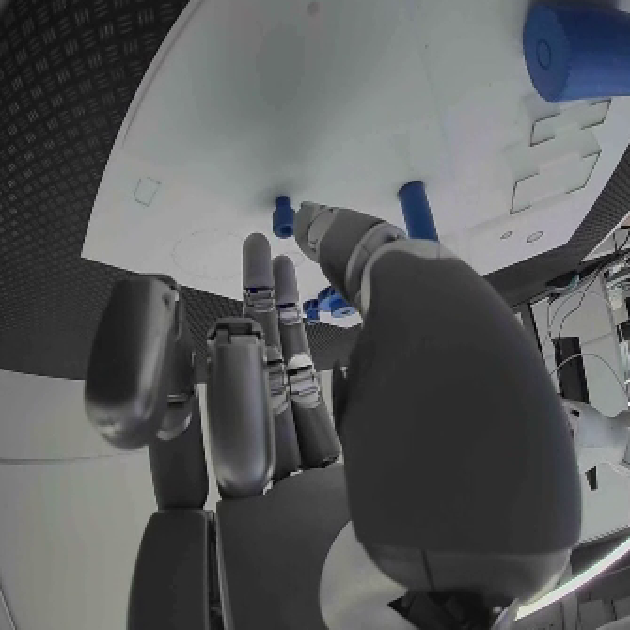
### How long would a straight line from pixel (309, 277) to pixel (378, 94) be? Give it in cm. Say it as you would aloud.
sixteen centimetres

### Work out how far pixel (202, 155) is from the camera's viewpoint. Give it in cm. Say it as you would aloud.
eleven centimetres

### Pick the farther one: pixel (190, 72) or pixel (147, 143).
pixel (147, 143)

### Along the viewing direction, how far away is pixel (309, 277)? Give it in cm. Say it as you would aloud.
twenty-four centimetres

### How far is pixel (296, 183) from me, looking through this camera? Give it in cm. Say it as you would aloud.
thirteen centimetres

